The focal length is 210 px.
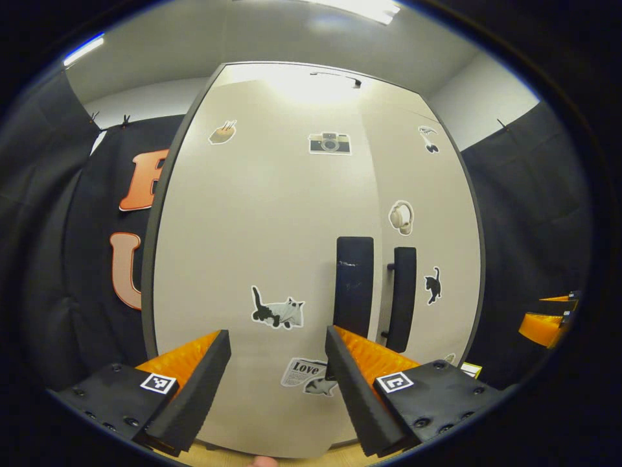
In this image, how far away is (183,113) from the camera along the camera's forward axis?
31.52 inches

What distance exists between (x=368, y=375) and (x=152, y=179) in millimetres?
968

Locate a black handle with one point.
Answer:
(353,285)

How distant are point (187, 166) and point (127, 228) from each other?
655 millimetres

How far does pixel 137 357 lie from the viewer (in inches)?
20.21

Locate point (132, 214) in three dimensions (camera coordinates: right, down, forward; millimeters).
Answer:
(-708, -94, 601)

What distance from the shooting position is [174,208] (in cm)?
22.2

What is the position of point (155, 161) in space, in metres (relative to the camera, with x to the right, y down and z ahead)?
(-0.680, -0.378, 0.686)

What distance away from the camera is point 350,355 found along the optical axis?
102 mm

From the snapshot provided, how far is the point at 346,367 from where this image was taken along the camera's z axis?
0.297 ft

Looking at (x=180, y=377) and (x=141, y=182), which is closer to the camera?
(x=180, y=377)

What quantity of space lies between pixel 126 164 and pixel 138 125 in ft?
1.136

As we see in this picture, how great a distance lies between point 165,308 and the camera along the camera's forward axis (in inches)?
7.38

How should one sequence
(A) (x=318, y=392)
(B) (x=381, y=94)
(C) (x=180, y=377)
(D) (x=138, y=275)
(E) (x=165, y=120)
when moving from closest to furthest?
1. (C) (x=180, y=377)
2. (A) (x=318, y=392)
3. (B) (x=381, y=94)
4. (D) (x=138, y=275)
5. (E) (x=165, y=120)

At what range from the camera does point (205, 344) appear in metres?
0.106

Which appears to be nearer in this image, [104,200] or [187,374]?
[187,374]

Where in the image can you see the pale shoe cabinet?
(265,214)

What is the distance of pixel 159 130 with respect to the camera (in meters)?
0.734

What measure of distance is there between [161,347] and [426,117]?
70.4cm
